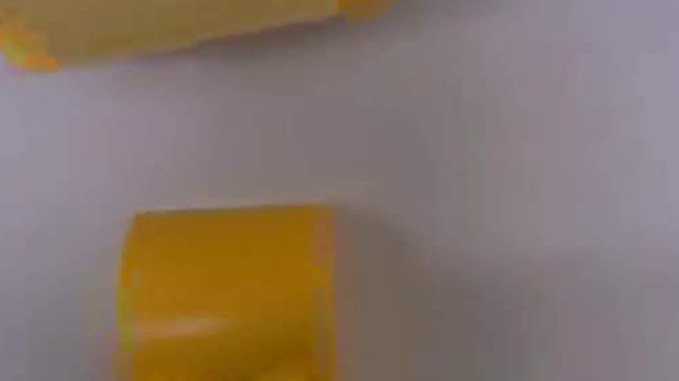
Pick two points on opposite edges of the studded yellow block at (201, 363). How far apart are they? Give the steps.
Real size ≈ 3.2 cm
Endpoints: (117, 365), (331, 361)
Apparent size = √((331 − 117)² + (365 − 361)²) = 214 px
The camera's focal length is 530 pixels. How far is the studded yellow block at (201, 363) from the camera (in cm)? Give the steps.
Distance from the camera = focal length × real size ÷ apparent size = 530 × 3.2 ÷ 214 = 7.9 cm
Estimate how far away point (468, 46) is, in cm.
8.2
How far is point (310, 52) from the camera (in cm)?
8.1
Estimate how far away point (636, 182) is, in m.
0.093
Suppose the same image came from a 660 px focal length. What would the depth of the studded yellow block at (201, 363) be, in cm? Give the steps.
Distance from the camera = focal length × real size ÷ apparent size = 660 × 3.2 ÷ 214 = 9.9 cm
